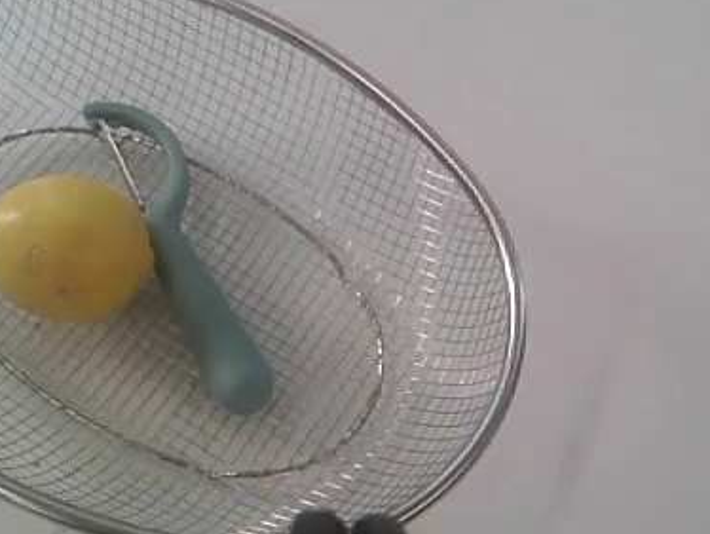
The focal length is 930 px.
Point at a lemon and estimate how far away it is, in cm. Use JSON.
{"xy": [67, 249], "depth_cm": 34.8}
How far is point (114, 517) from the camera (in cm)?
33.3
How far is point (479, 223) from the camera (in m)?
0.357
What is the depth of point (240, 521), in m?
0.348
